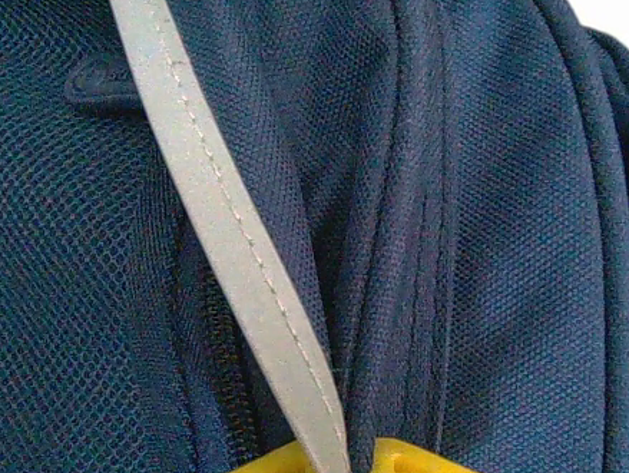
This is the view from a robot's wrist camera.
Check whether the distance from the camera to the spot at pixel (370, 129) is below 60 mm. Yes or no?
No
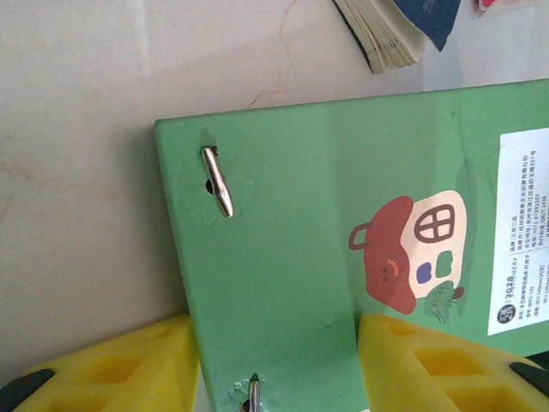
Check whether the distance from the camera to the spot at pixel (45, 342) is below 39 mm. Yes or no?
No
